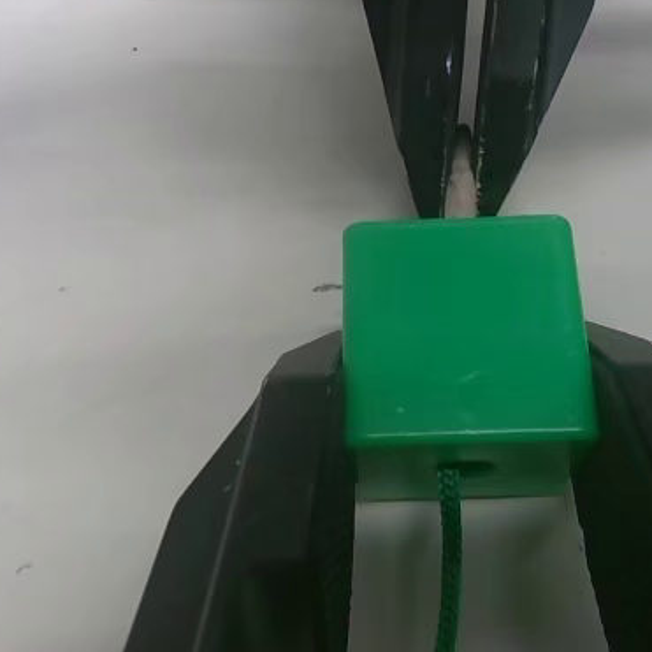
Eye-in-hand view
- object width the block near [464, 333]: 2.8 centimeters
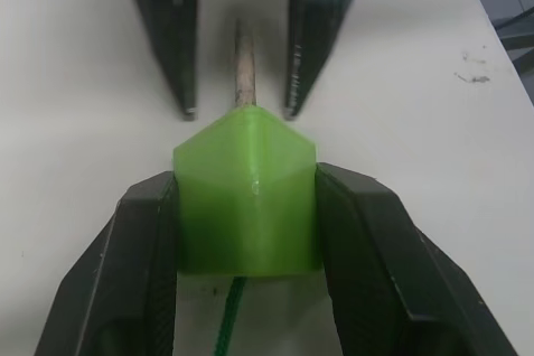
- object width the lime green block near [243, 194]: 2.8 centimeters
